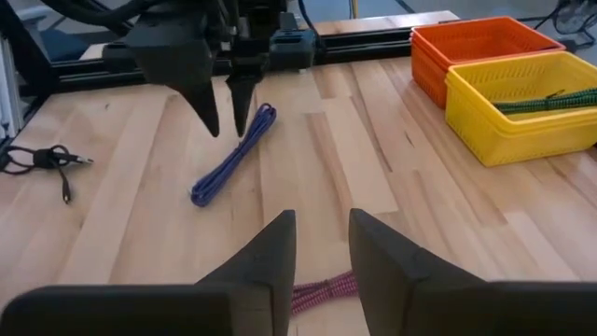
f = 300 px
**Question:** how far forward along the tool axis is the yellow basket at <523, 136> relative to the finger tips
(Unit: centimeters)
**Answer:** about 18.9 centimeters

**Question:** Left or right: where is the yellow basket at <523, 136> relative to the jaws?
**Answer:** right

